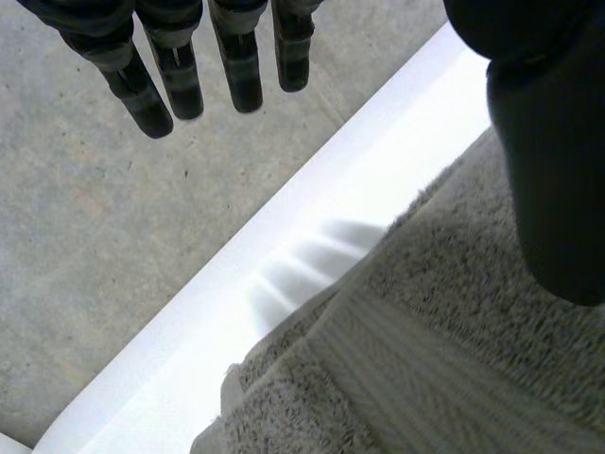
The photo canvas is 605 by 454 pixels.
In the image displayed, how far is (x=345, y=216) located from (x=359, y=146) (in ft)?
0.436

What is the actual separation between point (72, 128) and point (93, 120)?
2.3 cm

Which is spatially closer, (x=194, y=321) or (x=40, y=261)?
(x=194, y=321)

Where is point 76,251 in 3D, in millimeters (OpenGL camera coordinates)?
(-267, -25, -432)

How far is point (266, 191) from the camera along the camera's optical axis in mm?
504

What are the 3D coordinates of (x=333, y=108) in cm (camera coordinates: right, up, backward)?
(4.2, 17.2, -52.4)

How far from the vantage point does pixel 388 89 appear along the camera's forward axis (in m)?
0.496

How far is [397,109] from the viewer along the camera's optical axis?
0.396m

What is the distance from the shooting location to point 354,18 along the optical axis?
20.41 inches

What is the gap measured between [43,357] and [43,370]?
1.7 centimetres

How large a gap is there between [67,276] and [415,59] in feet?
1.747

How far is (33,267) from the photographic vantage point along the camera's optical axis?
1.375 feet

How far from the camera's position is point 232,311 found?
309 mm

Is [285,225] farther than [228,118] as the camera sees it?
No

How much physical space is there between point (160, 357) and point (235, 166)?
0.817ft

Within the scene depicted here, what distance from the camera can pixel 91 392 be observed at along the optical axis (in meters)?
0.421

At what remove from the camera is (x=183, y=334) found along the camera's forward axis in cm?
34.9

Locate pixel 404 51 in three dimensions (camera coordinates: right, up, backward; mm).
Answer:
(151, 268, -553)

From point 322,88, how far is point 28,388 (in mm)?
526

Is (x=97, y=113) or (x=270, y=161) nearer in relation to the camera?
(x=97, y=113)

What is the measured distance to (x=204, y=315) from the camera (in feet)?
1.137
